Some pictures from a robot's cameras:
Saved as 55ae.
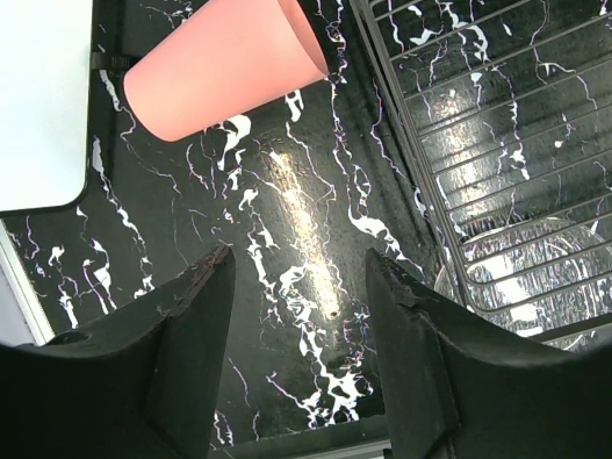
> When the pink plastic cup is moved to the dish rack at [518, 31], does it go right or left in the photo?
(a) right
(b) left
a
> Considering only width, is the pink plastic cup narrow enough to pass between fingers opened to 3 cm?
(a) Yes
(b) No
b
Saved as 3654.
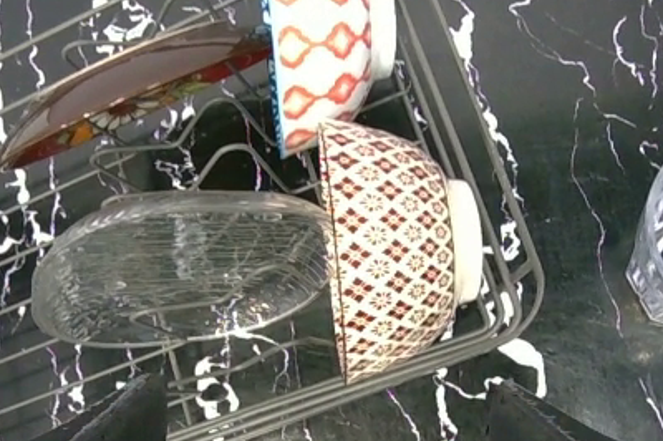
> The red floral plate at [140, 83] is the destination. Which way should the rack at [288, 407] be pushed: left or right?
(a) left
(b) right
a
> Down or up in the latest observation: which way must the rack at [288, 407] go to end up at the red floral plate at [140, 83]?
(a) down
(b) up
b
